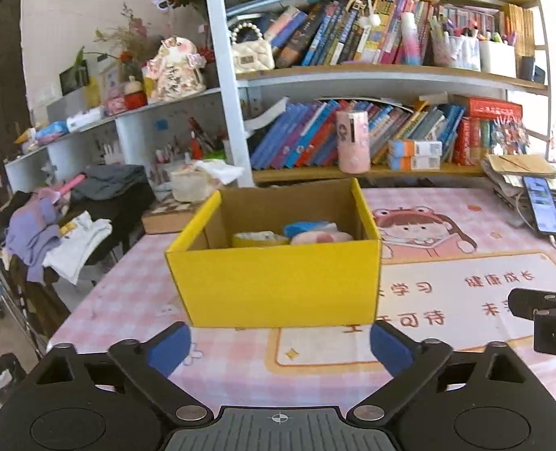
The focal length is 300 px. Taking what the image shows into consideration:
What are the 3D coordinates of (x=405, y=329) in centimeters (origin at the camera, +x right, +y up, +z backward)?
(15.4, -12.3, -32.5)

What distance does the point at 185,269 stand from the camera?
1.094 feet

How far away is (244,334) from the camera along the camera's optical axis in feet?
1.172

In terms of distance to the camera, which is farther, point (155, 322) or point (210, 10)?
point (210, 10)

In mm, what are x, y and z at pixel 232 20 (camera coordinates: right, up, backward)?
(-116, 533, -644)

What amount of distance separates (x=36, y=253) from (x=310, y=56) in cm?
90.3

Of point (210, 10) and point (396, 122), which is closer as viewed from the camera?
point (210, 10)

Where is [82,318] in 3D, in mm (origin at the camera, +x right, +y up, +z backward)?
(-328, -148, -412)

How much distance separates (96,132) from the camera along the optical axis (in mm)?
1123

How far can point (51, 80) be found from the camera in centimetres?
102.7

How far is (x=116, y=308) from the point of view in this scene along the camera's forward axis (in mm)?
431

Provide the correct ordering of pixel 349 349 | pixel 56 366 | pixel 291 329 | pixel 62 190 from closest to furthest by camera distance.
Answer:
pixel 56 366 → pixel 349 349 → pixel 291 329 → pixel 62 190

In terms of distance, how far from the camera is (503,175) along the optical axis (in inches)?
21.87

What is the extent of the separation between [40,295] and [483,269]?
1.139 metres

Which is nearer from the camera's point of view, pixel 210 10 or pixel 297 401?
pixel 297 401

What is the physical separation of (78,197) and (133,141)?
0.879 ft

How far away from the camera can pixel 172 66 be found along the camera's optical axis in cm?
69.9

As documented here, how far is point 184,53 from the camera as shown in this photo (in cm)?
68.9

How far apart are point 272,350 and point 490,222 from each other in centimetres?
53.1

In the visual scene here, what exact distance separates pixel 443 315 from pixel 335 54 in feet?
2.306

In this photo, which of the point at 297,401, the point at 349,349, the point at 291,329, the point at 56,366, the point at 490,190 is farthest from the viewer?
the point at 490,190

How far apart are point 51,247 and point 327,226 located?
2.241 feet

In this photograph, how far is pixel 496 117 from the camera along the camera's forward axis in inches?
27.86
